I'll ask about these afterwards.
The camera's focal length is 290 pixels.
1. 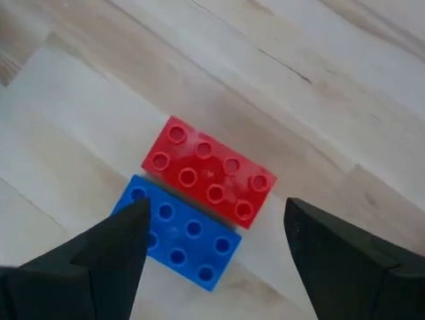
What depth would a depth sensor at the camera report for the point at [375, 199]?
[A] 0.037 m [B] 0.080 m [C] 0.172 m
C

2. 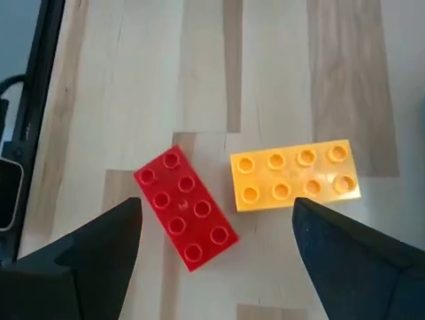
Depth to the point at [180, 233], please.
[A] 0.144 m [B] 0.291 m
A

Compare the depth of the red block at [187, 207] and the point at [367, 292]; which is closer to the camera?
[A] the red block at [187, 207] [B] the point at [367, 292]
B

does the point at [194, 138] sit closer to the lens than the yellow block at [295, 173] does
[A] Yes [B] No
B

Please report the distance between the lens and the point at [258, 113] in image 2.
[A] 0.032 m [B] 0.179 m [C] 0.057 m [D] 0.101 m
B

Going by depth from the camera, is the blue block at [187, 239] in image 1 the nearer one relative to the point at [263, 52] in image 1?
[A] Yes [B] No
A

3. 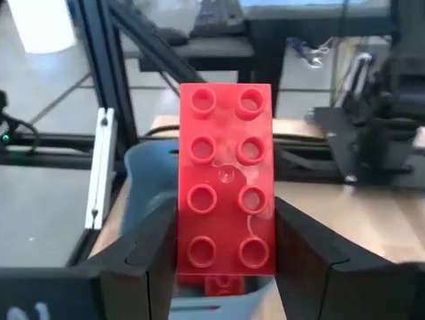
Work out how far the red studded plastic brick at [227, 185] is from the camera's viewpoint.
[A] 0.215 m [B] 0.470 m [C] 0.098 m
C

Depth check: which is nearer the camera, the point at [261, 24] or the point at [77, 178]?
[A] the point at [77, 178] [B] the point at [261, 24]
B

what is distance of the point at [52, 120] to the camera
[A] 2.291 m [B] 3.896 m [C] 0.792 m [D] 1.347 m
A

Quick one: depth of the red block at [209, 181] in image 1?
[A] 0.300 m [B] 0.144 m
B

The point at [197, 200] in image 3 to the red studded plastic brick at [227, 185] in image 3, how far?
0.011 m

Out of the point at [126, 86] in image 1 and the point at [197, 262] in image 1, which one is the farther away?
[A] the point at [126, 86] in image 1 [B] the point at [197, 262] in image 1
A

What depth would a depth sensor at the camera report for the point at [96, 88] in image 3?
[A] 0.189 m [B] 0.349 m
B

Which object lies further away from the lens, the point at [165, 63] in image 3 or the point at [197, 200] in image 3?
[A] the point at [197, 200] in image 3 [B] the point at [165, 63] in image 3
B

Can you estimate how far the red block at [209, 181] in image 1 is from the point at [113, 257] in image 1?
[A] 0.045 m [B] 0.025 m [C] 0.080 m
C

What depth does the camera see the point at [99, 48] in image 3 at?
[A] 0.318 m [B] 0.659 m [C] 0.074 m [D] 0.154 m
A

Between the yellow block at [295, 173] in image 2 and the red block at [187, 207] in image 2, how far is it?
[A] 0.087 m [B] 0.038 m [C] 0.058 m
C

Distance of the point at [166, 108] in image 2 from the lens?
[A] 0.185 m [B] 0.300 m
A

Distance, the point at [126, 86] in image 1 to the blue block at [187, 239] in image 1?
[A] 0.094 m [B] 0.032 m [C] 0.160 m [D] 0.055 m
A

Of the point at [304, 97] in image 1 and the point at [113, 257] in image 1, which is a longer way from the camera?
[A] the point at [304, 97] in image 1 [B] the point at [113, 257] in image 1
A

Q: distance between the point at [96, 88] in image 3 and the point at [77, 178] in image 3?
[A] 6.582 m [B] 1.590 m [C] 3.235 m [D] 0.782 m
B

